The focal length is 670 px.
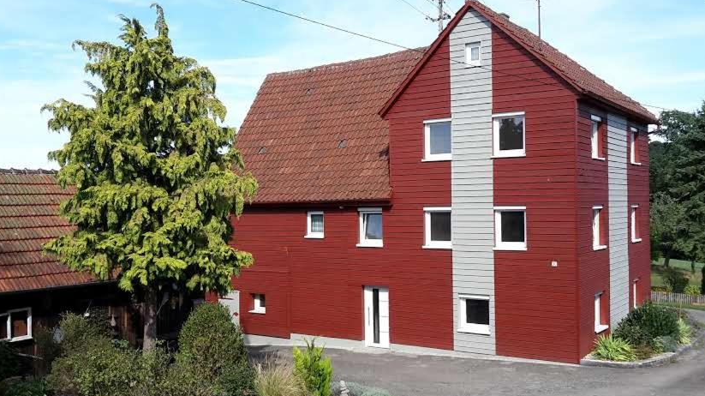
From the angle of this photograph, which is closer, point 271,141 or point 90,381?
point 90,381

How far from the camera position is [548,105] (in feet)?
61.5

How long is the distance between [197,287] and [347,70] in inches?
499

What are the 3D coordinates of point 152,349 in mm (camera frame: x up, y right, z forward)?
(-3306, -4363, 14674)

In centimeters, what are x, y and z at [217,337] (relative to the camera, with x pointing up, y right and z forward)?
(-284, -276, 1370)

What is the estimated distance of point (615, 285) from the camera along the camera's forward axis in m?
21.8

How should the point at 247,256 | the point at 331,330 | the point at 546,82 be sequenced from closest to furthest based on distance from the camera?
the point at 247,256 < the point at 546,82 < the point at 331,330

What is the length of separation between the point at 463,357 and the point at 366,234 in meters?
5.17

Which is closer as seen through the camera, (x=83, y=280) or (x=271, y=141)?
(x=83, y=280)

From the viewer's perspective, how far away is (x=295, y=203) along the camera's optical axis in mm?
23329

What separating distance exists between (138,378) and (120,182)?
400cm

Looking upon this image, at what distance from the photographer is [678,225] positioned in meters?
39.4

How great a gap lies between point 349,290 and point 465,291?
422cm

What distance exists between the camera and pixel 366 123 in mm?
24059

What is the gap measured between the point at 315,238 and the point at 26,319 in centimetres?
962

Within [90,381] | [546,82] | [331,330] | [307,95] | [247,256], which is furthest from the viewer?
[307,95]

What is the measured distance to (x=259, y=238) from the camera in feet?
80.6

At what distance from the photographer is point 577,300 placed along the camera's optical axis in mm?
18264

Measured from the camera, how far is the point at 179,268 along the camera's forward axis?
13.9m

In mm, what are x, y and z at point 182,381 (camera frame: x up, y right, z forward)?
(-3633, -3352, 13255)

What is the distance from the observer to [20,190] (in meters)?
18.2

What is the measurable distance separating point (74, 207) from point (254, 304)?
1156cm

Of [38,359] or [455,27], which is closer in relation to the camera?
[38,359]
